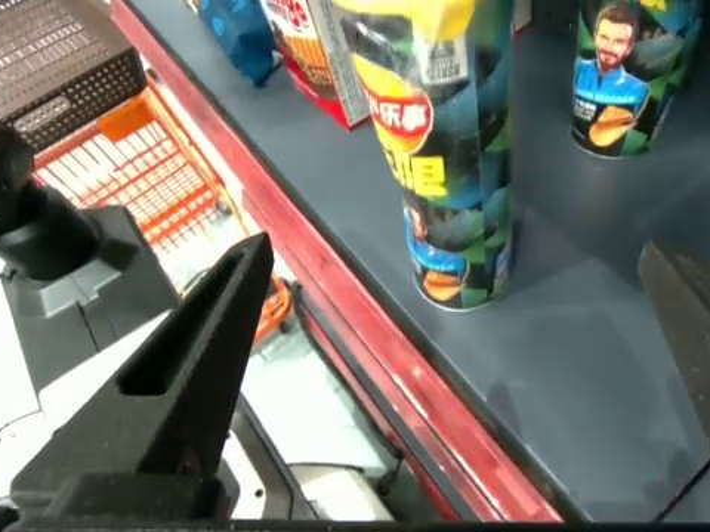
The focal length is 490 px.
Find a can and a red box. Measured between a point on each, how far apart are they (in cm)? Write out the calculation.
Can: at (639, 34), depth ~ 29.7 cm
Red box: at (317, 82), depth ~ 41.5 cm
Offset across the image ~ 22.4 cm
Depth offset = 41.5 - 29.7 = 11.8 cm
Straight-line distance = sqrt(offset across the image**2 + depth offset**2) = sqrt(22.4**2 + 11.8**2) = 25.3 cm
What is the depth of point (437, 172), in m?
0.212
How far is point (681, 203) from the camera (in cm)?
34.4
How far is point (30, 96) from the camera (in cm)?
66.3
